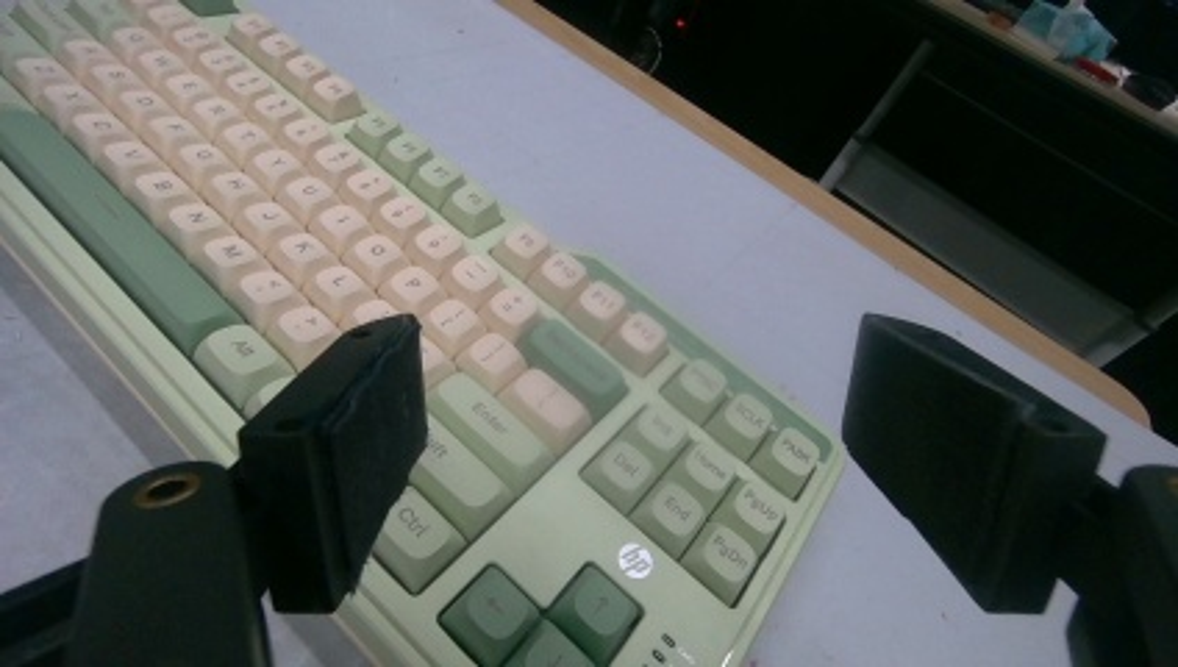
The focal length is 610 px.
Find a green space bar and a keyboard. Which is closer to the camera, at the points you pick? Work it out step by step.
Green space bar: at (112, 229), depth: about 18.2 cm
Keyboard: at (234, 215), depth: about 20.5 cm
Comparison: 18.2 < 20.5
Closer: green space bar
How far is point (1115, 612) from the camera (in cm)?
6.1
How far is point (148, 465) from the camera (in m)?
0.167
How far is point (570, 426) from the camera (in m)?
0.186
